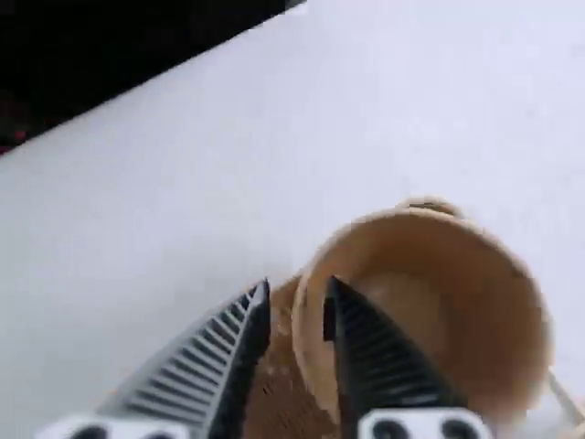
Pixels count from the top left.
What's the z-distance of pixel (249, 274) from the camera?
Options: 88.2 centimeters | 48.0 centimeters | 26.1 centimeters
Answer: 26.1 centimeters
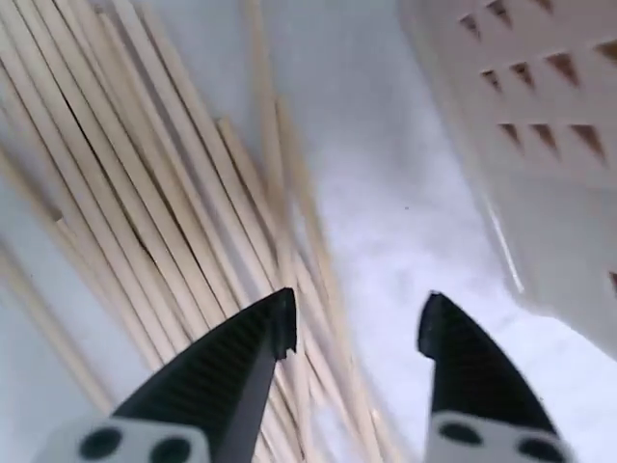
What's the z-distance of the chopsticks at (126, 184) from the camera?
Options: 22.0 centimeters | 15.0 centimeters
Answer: 15.0 centimeters
